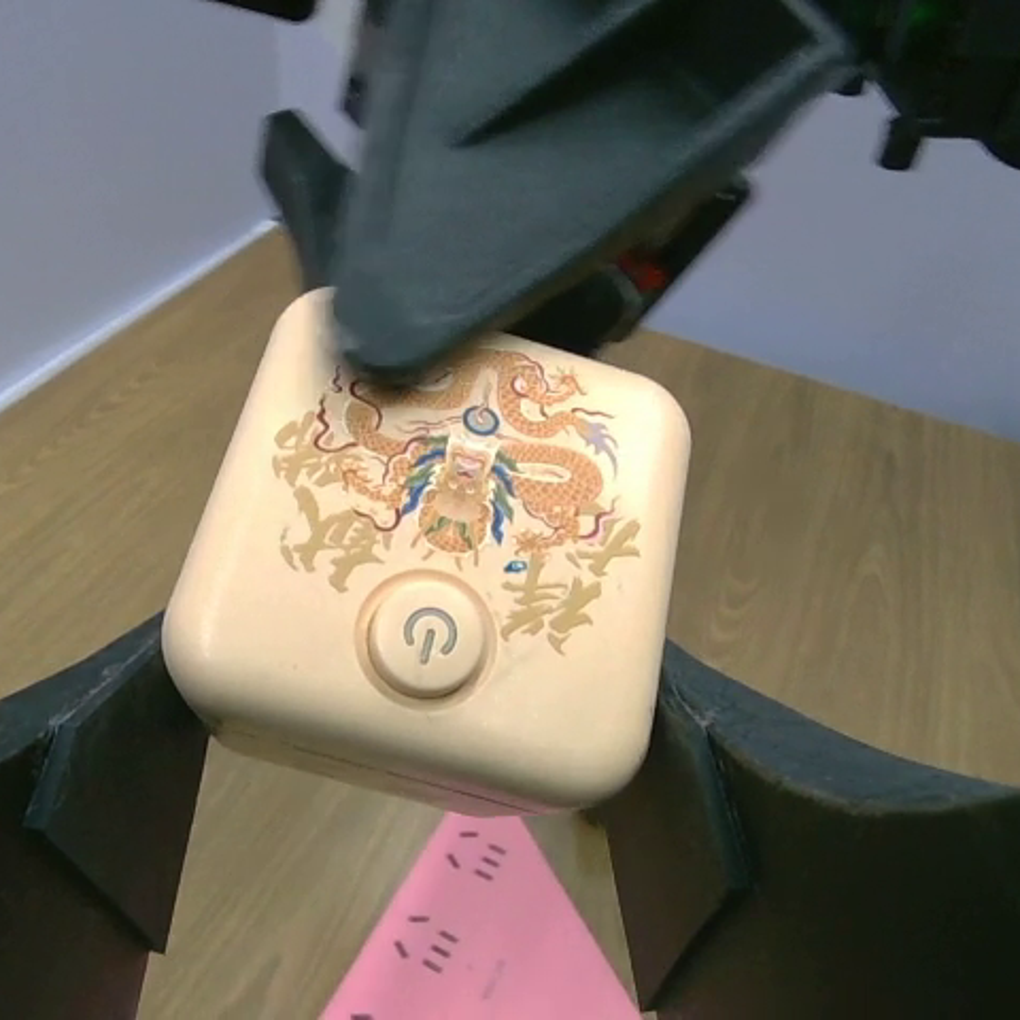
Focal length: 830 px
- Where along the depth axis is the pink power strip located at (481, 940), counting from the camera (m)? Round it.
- ~0.33 m
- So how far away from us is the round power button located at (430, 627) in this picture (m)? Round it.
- ~0.09 m
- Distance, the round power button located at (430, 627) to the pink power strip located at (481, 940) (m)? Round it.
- ~0.28 m
